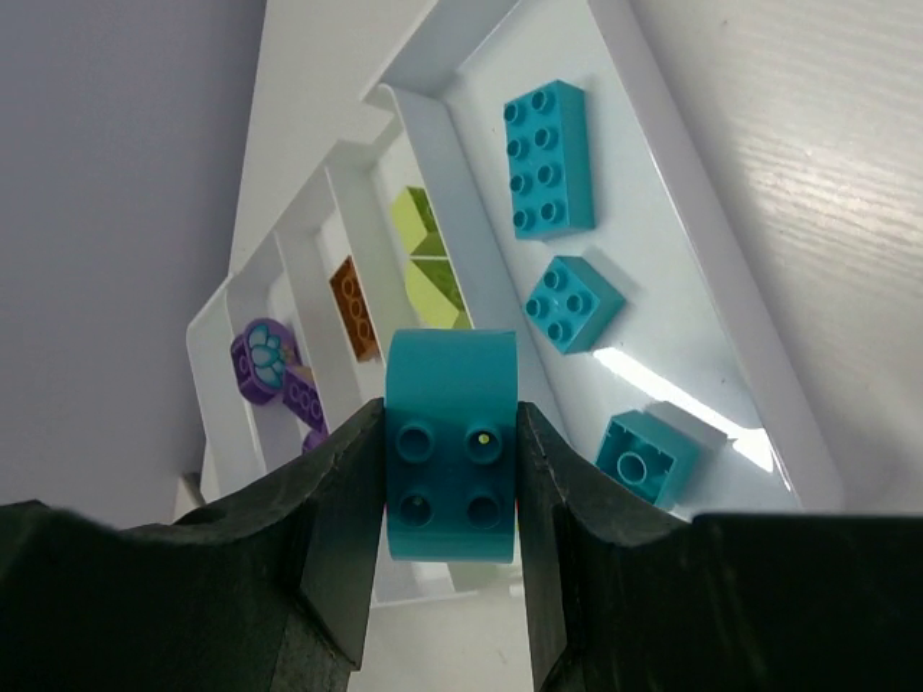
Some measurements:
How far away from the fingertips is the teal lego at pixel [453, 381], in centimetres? 2
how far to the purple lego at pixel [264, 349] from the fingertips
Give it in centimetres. 32
